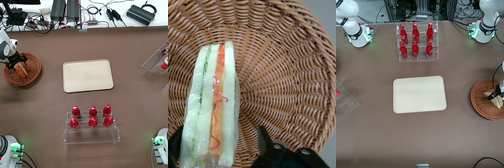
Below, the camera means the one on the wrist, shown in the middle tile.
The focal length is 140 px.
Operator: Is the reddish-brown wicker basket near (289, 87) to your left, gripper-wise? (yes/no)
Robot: no
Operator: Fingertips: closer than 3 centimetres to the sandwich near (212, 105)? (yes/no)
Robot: no
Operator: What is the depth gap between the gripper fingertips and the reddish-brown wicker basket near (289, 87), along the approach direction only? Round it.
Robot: Close to 6 centimetres.
